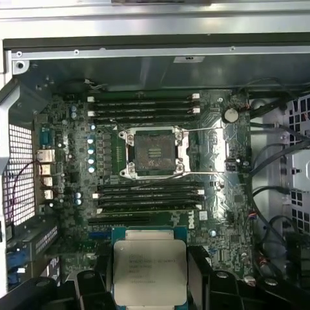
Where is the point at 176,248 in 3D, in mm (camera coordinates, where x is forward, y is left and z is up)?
(146, -12, -53)

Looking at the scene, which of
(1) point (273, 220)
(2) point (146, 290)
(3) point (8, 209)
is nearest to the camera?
(2) point (146, 290)

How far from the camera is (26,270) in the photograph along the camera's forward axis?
0.821 feet

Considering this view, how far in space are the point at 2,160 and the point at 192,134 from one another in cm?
25.3

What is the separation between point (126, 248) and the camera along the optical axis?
0.472ft

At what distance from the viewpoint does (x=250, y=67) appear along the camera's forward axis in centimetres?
28.5

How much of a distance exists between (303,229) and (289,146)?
0.402 feet

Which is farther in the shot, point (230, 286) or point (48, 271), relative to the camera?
point (48, 271)

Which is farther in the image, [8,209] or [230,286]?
[8,209]

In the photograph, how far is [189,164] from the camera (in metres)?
0.380

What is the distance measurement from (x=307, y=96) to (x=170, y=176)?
215 mm

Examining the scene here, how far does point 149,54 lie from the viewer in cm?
22.6

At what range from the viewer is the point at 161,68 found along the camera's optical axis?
28.8 cm

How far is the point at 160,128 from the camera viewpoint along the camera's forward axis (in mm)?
374

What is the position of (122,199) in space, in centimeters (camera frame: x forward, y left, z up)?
(36.8, 4.7, -6.4)

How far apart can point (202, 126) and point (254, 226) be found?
0.172 metres

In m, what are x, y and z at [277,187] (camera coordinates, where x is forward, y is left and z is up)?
(0.400, -0.186, -0.050)

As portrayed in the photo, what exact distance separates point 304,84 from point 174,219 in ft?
0.890

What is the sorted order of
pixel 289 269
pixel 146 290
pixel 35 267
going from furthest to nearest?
pixel 289 269
pixel 35 267
pixel 146 290

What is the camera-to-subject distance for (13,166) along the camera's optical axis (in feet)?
0.869

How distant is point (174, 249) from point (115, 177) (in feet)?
0.771

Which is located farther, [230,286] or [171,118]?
[171,118]

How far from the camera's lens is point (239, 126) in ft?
1.276
